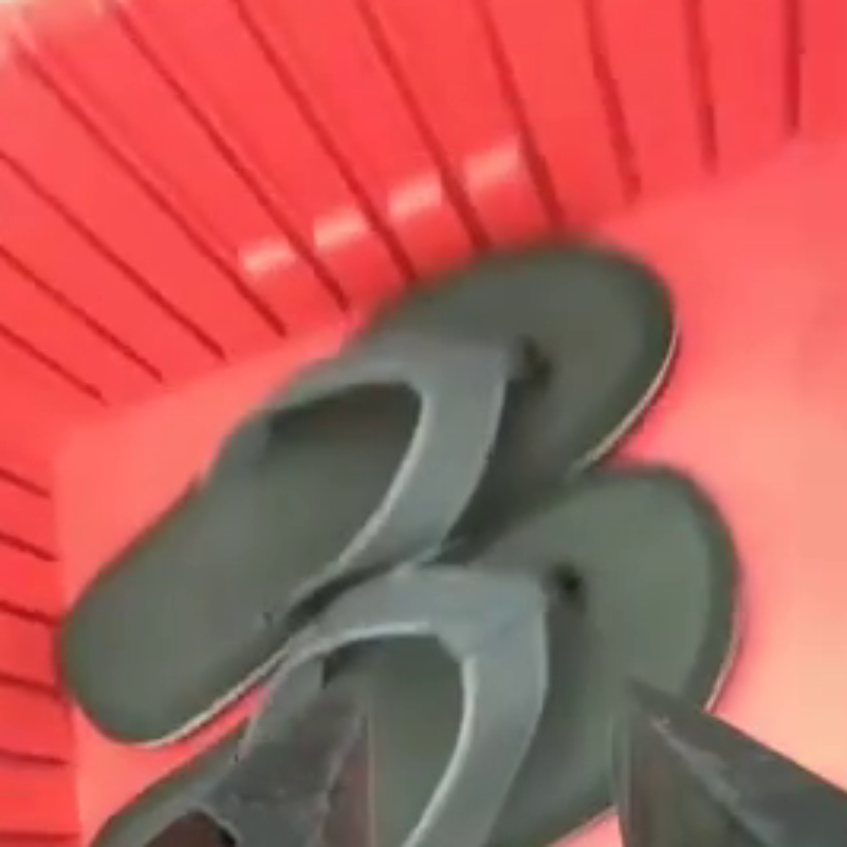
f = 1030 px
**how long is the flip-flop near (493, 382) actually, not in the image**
About 290 millimeters

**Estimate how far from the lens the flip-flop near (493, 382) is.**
About 361 millimeters

